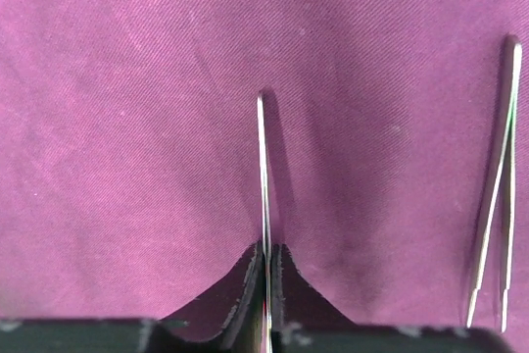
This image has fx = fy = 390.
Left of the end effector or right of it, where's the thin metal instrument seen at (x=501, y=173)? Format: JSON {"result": "right"}
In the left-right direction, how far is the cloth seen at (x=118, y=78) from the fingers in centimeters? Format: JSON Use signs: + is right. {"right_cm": -4.9}
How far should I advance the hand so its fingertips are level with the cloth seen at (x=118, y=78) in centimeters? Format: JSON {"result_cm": 2.7}
